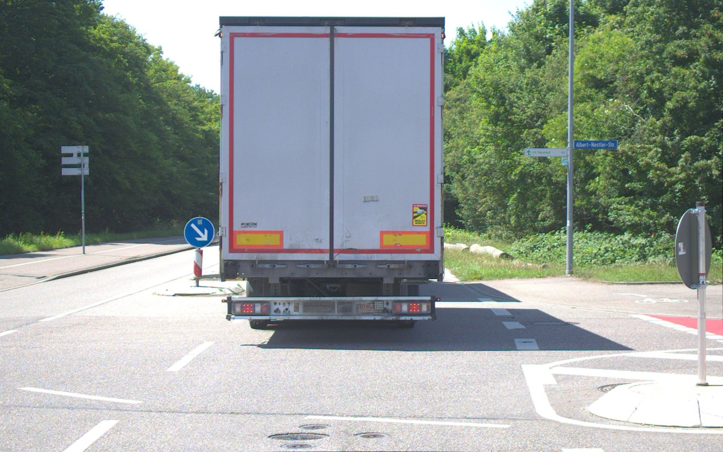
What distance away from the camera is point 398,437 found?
8.81m

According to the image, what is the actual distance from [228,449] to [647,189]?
28.6 meters

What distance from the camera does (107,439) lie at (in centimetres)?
873

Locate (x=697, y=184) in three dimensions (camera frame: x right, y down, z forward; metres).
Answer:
(8.51, -0.92, 32.45)

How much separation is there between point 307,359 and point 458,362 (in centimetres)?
161

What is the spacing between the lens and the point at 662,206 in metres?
34.5

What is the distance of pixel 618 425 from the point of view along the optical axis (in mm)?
9136

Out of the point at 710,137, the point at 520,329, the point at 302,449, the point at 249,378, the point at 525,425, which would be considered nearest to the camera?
the point at 302,449

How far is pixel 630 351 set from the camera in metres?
14.3

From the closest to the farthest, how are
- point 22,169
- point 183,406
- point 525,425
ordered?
point 525,425 < point 183,406 < point 22,169

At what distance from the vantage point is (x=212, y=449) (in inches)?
326

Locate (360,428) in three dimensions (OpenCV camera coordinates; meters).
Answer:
(0.01, 1.45, 9.11)

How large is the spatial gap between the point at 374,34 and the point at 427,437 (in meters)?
6.49

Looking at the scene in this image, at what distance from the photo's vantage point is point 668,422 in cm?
893

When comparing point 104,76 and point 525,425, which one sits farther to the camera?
point 104,76

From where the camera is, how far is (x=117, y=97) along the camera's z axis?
244 ft

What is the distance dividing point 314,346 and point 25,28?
6279cm

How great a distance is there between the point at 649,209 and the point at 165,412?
79.6ft

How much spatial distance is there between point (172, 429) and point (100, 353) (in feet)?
17.2

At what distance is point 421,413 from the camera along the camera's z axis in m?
9.85

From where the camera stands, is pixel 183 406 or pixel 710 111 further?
pixel 710 111

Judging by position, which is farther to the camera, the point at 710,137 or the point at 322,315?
the point at 710,137

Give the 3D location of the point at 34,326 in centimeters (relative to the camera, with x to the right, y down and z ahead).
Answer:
(-448, 144, 1783)
